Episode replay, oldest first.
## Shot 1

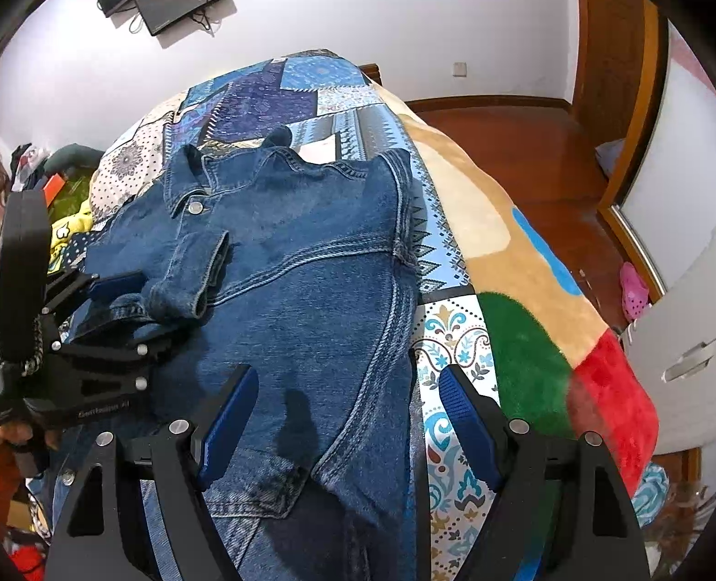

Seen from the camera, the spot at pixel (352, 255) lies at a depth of 155 mm.
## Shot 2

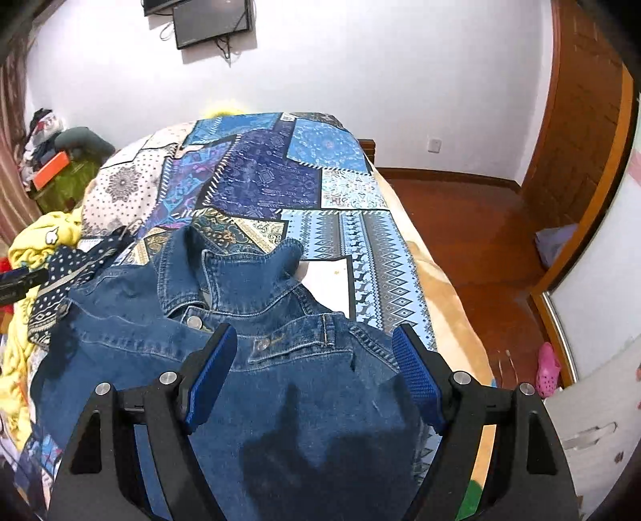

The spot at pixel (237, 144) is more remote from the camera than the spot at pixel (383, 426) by 321 mm.
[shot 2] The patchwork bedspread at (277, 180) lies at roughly 473 mm from the camera.
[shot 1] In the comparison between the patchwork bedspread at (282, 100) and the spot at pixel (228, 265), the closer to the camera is the spot at pixel (228, 265).
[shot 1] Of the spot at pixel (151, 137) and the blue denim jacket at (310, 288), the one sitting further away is the spot at pixel (151, 137).
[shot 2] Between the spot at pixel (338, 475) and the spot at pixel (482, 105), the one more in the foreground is the spot at pixel (338, 475).
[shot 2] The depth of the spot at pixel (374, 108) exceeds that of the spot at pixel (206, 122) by 565 mm.
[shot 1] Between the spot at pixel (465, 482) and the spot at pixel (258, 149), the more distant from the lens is the spot at pixel (258, 149).
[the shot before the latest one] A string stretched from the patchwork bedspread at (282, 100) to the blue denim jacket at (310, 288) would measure 527 mm.
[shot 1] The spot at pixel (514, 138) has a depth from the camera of 1165 mm.
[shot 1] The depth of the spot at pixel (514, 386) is 134 mm.
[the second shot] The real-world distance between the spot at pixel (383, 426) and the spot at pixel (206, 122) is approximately 803 mm.
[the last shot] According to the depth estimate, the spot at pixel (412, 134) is 1280 mm from the camera.
